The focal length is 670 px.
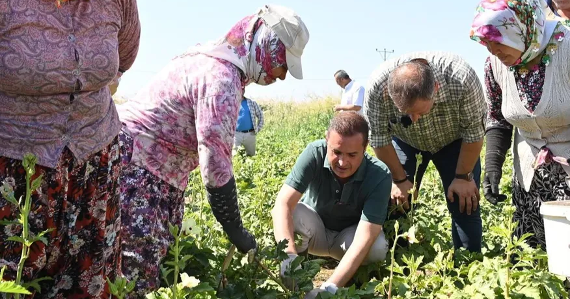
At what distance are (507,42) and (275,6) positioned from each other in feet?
3.22

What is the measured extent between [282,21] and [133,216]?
0.92 metres

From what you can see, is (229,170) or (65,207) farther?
(229,170)

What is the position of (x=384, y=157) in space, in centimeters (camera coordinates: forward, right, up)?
(383, 56, -5)

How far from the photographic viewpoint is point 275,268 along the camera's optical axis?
3324mm

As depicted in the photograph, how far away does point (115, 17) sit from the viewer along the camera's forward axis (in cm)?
196

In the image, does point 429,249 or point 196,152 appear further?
point 429,249

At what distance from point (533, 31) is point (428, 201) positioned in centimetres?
226

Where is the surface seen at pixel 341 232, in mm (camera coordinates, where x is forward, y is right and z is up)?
(3793, 314, -465)

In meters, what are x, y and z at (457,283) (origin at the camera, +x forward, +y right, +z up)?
(2.99, 0.75, -0.58)

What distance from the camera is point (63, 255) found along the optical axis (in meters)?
1.91

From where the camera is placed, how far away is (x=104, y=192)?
1961mm

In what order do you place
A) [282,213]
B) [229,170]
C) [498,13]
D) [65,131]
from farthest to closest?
[282,213] > [498,13] > [229,170] > [65,131]

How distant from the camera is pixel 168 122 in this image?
2540 mm

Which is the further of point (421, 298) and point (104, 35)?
point (421, 298)

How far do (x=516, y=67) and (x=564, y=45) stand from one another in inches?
8.2

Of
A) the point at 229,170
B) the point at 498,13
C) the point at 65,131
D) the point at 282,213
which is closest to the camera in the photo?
the point at 65,131

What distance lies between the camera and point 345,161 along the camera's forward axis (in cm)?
341

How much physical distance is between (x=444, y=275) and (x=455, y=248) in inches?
47.9

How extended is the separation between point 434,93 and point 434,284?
1108 millimetres

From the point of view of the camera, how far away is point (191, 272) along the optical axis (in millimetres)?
2804

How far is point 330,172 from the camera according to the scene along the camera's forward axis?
12.0 ft

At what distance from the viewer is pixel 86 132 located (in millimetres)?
1872
